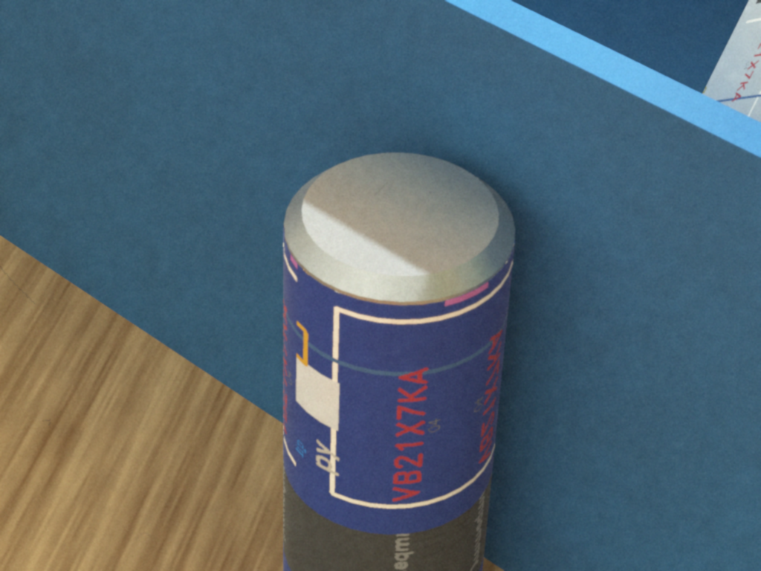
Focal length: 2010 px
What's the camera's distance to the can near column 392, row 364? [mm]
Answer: 454 mm
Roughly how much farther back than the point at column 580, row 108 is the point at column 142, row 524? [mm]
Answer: 116 mm
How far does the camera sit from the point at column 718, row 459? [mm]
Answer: 473 mm
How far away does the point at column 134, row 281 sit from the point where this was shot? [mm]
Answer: 614 mm
